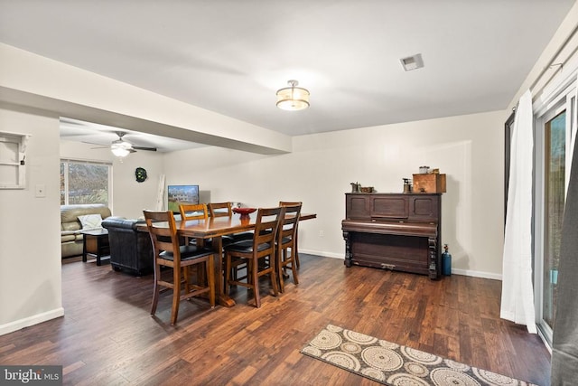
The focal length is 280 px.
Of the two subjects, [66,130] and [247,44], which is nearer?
[247,44]

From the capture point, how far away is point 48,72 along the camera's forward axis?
7.30 ft

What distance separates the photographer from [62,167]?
5.87 m

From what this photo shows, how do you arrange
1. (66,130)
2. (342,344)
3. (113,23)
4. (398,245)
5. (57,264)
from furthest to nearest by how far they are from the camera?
(66,130)
(398,245)
(57,264)
(342,344)
(113,23)

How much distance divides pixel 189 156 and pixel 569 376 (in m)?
7.26

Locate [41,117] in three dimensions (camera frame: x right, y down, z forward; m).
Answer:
(-2.30, -0.71, 2.58)

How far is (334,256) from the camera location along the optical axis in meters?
4.95

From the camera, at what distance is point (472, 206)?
3.87m

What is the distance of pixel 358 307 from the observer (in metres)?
2.83

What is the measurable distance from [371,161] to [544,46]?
267 cm

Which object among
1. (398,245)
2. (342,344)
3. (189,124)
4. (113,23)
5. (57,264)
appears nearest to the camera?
(113,23)

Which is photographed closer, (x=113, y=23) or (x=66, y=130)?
(x=113, y=23)

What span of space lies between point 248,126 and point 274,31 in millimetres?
2506

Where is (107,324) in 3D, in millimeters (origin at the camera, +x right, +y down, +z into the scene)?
(-1653, 1189, 2510)

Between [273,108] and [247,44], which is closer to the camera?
[247,44]

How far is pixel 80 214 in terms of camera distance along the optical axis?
5.57 m

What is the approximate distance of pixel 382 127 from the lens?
14.8 ft

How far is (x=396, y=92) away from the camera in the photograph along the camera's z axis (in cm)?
303

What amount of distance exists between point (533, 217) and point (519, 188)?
0.32 meters

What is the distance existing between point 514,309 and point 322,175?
10.7 ft

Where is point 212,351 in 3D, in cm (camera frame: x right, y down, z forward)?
(-57, 119, 208)

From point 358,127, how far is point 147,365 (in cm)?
421

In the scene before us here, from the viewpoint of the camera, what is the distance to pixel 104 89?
2.57 metres
